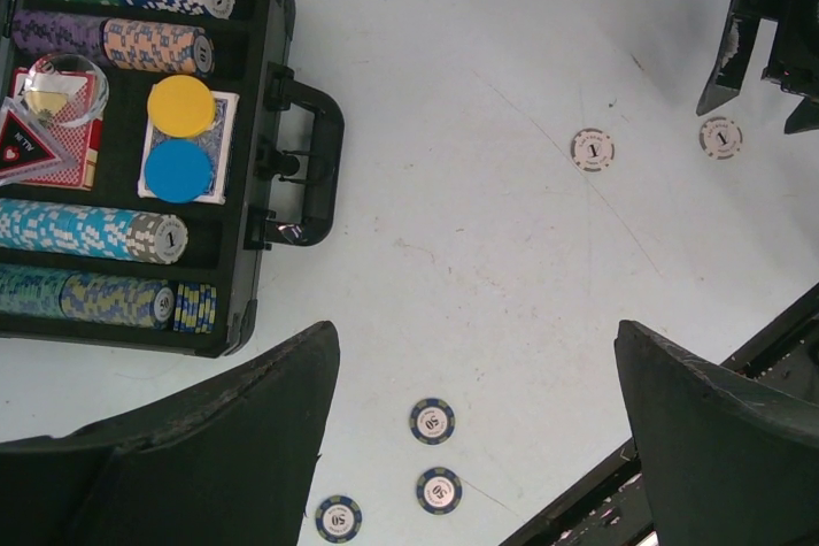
- What left-right shift would put the TCP in line with the blue disc at (179, 163)?
- 23.4 cm to the left
- If the hand keeps moving straight where it points, how far until the fingertips are level with the blue disc at (179, 163)?
- 22.9 cm
